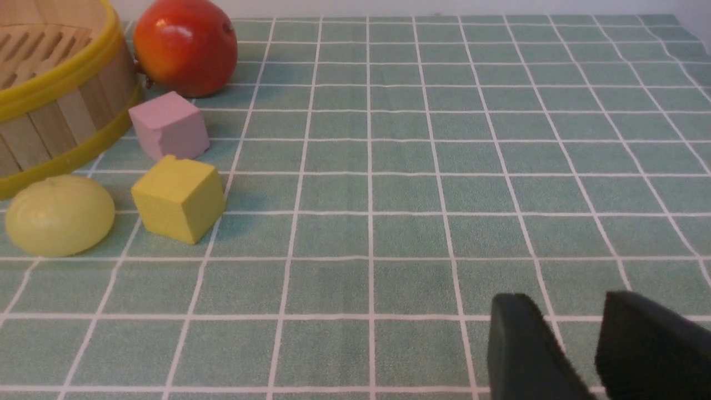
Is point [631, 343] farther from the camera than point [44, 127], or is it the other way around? Point [44, 127], it's more distant.
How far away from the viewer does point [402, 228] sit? 319 mm or so.
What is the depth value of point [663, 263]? The depth is 297 mm.
